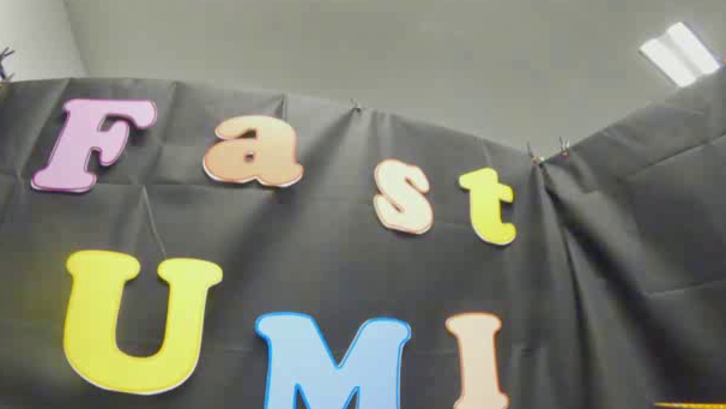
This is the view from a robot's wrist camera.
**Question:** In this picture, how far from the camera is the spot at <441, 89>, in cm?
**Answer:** 227.7 cm, roughly.

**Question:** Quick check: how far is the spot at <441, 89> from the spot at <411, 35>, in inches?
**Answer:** Roughly 17.4 in in a straight line.

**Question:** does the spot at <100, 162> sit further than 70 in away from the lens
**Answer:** No

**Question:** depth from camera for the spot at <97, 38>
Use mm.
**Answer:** I'd say 1708 mm.

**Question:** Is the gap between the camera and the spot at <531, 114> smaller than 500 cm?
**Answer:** Yes

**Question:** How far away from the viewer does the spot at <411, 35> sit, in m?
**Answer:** About 1.995 m.

